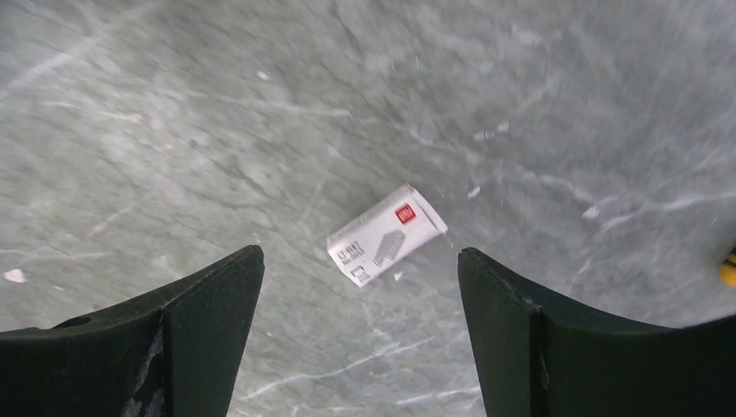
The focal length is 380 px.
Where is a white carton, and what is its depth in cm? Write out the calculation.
Location: (397, 226)
Edges: (338, 266), (430, 205)
Size in pixels = sqrt((430 - 338)^2 + (266 - 205)^2) = 110 px
Physical size: about 5.9 cm
Distance from the camera = focal length * physical size / size in pixels = 380 * 5.9 / 110 = 20.4 cm
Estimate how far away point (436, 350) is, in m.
0.249
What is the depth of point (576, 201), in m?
0.222
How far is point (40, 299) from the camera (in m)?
0.217
